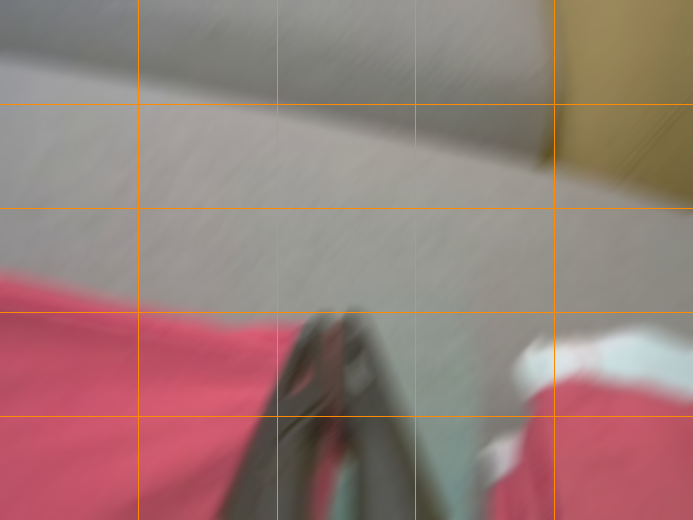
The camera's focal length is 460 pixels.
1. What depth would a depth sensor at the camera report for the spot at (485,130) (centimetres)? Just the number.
36.0
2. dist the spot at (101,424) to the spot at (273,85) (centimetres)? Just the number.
27.4
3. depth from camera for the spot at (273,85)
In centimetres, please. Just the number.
33.6
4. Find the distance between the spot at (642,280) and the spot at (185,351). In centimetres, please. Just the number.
19.8
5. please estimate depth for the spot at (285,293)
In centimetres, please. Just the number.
15.9
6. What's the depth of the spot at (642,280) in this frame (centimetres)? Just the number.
21.1
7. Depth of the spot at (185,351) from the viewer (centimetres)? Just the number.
13.7
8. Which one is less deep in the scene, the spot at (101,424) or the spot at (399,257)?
spot at (101,424)
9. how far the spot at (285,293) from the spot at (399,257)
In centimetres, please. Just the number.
4.9
